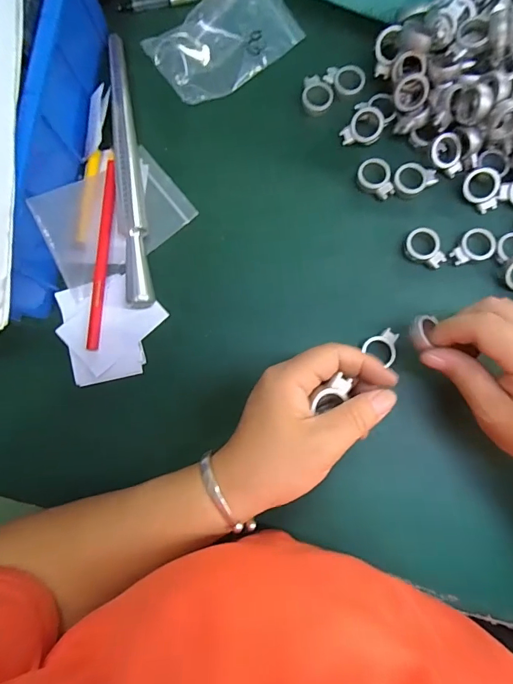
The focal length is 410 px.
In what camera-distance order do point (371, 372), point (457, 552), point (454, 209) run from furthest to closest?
point (454, 209), point (457, 552), point (371, 372)

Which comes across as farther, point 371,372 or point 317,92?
point 317,92

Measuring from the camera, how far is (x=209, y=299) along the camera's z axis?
0.332 meters

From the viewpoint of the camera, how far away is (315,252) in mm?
338

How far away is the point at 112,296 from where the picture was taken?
32.7cm

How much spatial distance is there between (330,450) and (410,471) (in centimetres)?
12.9

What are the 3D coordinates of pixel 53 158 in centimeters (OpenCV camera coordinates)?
(-15.2, -13.7, 30.5)

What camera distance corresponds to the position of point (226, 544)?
9.30 inches

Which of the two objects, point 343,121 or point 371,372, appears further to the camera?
point 343,121

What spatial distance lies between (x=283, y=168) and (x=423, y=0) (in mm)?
158

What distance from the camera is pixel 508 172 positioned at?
0.325m

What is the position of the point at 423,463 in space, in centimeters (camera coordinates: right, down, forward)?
(12.9, 9.4, 31.5)

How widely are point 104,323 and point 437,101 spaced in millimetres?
315

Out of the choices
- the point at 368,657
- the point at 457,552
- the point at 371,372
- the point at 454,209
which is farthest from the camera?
the point at 454,209

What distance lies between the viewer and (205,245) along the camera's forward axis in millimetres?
337

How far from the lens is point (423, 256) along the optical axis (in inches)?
12.56

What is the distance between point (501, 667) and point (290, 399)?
0.560 feet

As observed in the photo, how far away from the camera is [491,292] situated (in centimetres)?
32.2

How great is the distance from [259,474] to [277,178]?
243mm

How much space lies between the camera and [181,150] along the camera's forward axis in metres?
0.347

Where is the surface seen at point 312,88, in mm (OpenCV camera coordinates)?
(47, -212, 343)

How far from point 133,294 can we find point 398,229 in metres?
0.218
